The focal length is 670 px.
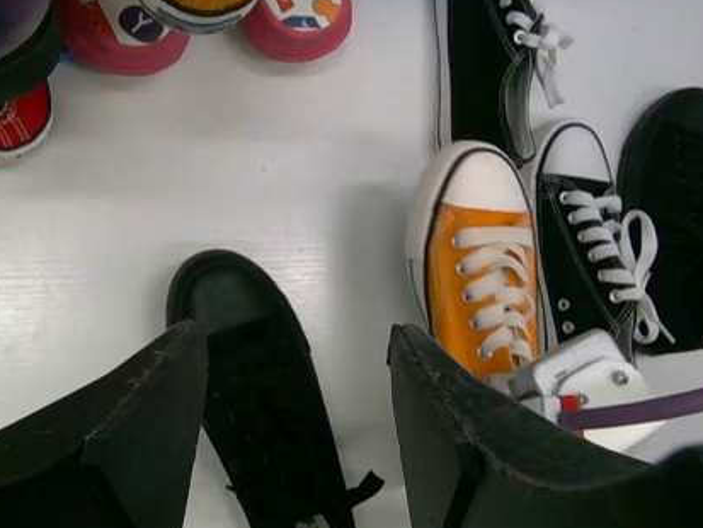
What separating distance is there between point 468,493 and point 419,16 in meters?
0.528

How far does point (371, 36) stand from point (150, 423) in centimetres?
47.6

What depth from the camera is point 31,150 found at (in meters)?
0.423

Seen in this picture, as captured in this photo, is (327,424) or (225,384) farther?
(327,424)

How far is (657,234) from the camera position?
542mm

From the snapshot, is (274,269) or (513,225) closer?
(513,225)

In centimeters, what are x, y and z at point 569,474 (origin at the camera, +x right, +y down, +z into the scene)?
(2.2, 2.1, 6.8)

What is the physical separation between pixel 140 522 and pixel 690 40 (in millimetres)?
718

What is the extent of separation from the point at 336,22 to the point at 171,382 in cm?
39.6

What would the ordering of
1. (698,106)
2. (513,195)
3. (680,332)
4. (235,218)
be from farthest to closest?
(698,106) > (680,332) > (235,218) > (513,195)

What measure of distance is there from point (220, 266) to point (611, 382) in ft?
0.807

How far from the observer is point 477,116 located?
50.1cm

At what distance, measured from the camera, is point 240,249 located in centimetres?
46.6

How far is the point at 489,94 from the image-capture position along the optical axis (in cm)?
49.8

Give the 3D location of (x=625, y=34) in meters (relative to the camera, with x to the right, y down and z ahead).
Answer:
(0.255, -0.214, 0.629)

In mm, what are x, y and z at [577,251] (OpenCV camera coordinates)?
(171, -10, 511)

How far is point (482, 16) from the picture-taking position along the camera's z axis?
1.680 feet

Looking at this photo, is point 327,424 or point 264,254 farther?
point 264,254

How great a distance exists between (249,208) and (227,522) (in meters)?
0.214

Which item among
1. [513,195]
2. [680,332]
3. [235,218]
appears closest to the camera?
[513,195]

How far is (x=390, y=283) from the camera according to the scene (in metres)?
0.505

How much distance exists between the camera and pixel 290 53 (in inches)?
18.22

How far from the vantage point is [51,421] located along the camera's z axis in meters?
0.089
